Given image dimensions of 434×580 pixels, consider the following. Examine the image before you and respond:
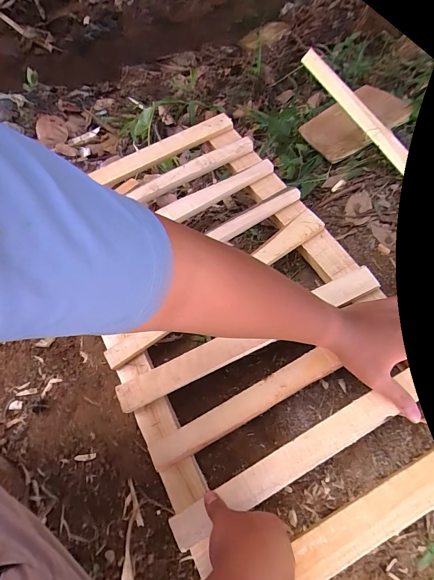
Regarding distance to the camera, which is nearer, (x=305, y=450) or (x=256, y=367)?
(x=305, y=450)

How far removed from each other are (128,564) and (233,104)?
46.77 inches

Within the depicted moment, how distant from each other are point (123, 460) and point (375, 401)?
0.349m

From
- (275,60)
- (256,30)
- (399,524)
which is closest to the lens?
(399,524)

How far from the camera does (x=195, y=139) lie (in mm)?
667

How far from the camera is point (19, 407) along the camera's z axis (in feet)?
1.742

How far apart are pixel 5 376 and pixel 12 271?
0.495 m

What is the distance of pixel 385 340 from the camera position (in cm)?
41.4

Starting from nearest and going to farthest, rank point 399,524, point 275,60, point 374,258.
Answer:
1. point 399,524
2. point 374,258
3. point 275,60

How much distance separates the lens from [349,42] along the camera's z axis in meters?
0.782

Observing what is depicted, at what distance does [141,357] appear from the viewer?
498 millimetres

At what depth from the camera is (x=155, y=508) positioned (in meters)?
0.450

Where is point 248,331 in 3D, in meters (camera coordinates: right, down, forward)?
(0.030, 0.039, 0.322)

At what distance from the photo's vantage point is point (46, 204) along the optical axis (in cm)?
16.7

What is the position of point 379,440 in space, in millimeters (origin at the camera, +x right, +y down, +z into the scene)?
(215, 199, 443)

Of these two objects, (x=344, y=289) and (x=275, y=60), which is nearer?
(x=344, y=289)

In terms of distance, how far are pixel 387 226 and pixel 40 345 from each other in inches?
24.71

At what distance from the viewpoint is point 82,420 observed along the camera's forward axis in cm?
51.0

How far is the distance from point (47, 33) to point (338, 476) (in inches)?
84.22

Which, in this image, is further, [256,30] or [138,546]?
[256,30]

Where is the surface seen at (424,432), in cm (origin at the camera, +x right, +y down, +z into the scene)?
(27.6, 18.9, 44.7)

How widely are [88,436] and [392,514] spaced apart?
409 mm

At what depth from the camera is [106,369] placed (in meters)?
0.536
